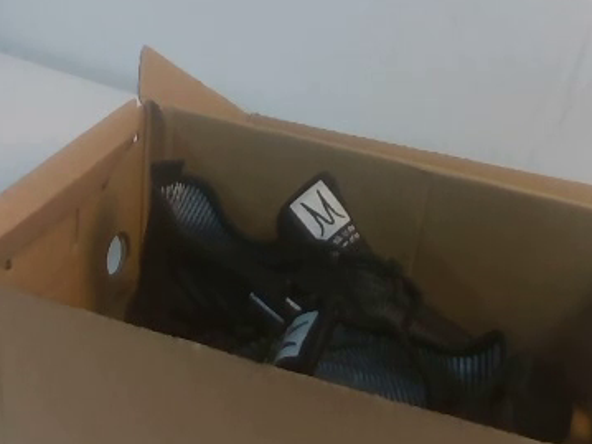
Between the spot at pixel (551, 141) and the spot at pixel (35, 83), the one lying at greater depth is the spot at pixel (35, 83).
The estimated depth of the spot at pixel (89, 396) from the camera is 43.2 centimeters.
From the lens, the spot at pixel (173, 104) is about 62.6 centimeters away.
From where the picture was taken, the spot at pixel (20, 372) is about 44.3 centimeters away.
